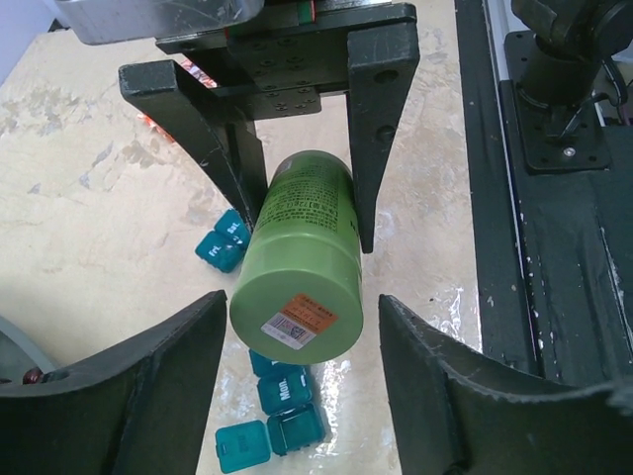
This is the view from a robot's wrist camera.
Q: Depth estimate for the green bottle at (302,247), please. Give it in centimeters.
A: Approximately 13.9 centimeters.
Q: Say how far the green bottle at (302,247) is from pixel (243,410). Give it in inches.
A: Approximately 9.0 inches.
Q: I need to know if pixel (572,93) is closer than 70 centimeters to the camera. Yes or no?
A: Yes.
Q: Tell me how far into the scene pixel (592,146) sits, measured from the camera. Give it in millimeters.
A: Approximately 354 millimeters.
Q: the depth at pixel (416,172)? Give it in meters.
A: Approximately 0.392 meters.
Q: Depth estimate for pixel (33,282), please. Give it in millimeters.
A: Approximately 415 millimeters.
